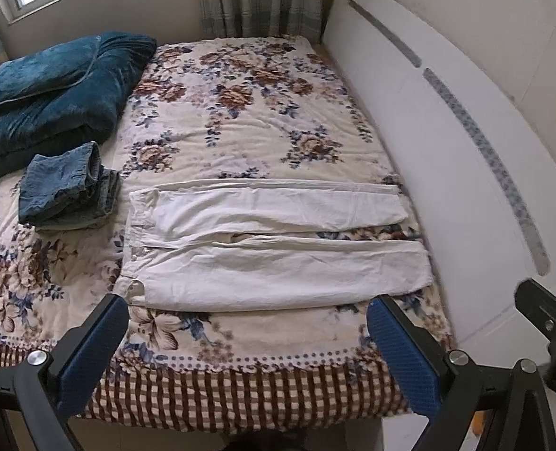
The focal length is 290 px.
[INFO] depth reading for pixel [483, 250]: 24 inches
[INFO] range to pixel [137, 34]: 45 inches
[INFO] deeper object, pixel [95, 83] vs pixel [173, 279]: Pixel [95, 83]
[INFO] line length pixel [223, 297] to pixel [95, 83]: 39 inches
